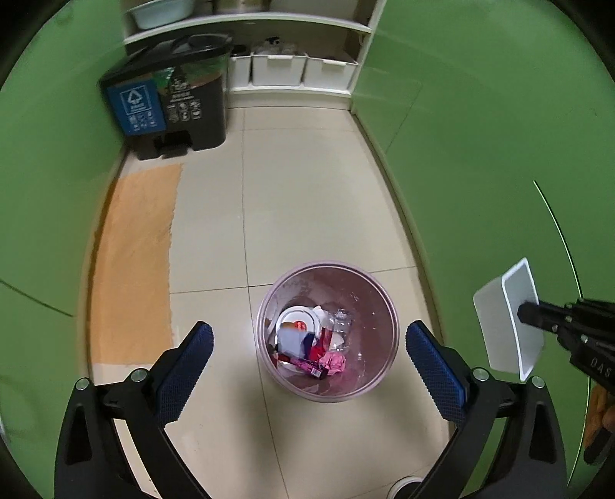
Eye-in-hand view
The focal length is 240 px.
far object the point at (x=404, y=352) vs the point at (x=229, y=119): the point at (x=229, y=119)
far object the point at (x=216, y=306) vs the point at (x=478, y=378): the point at (x=216, y=306)
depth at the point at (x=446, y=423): 45.5 centimetres
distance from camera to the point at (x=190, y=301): 49.6 centimetres
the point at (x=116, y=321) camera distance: 43.2 centimetres
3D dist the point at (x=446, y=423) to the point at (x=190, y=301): 74.7 centimetres
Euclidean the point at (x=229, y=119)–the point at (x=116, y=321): 80.2 centimetres
